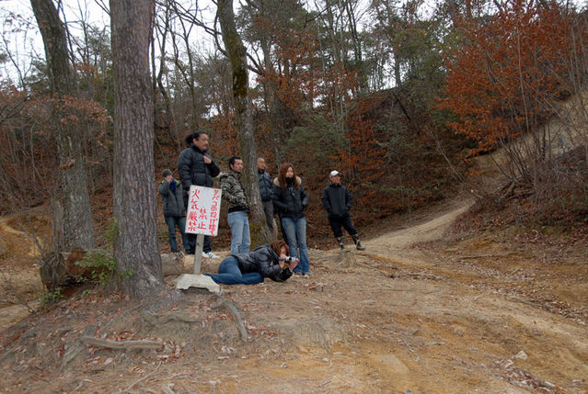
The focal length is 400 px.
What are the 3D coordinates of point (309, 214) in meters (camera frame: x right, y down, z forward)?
(0.72, 0.80, 18.08)

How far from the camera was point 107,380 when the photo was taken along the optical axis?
333cm

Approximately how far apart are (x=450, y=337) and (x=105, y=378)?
3570mm

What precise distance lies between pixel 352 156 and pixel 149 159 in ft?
44.3

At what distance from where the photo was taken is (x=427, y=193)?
17.3 m

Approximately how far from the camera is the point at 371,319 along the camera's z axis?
15.5ft

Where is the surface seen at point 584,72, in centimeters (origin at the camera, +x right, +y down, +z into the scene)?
(611, -263, 830)

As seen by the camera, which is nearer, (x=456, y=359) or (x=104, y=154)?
(x=456, y=359)

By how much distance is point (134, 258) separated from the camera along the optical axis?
441cm

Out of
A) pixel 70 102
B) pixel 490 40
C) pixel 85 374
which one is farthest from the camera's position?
pixel 490 40

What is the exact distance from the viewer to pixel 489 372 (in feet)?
12.5

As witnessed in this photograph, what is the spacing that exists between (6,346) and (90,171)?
1226cm

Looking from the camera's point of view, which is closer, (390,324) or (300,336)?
(300,336)

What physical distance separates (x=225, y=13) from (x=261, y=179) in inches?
151

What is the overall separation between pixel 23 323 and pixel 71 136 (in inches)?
179

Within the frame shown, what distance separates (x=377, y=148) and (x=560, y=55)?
10.9 m

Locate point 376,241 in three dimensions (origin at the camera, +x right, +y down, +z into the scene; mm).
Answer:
(2735, 1459, 13055)

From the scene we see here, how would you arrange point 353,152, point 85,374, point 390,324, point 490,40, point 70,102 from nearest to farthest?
1. point 85,374
2. point 390,324
3. point 70,102
4. point 490,40
5. point 353,152

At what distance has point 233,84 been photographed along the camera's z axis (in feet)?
27.6

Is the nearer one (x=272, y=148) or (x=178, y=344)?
(x=178, y=344)

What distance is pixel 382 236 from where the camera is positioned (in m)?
14.4

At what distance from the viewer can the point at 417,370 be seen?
366cm

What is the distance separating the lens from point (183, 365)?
11.4 ft
